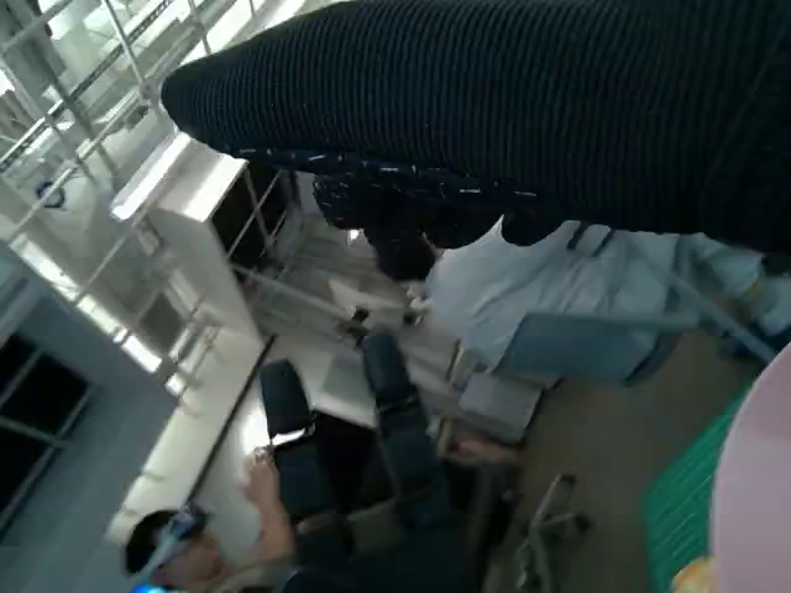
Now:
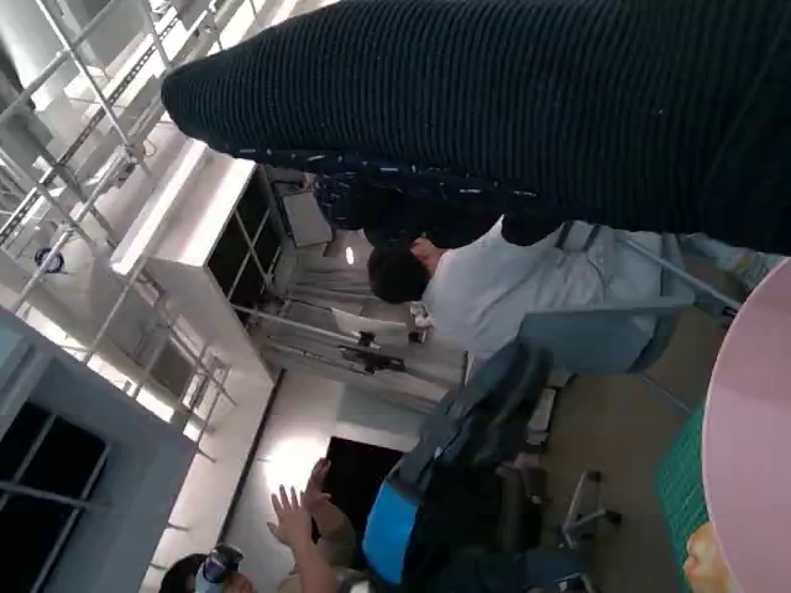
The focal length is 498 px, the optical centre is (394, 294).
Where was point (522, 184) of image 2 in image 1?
on the gripper
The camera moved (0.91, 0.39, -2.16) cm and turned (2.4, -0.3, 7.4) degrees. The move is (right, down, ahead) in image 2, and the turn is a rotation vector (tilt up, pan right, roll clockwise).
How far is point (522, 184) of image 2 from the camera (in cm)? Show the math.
In image 1: it moves with the camera, so can't triangulate
Depth by eye ≈ 8.0 cm
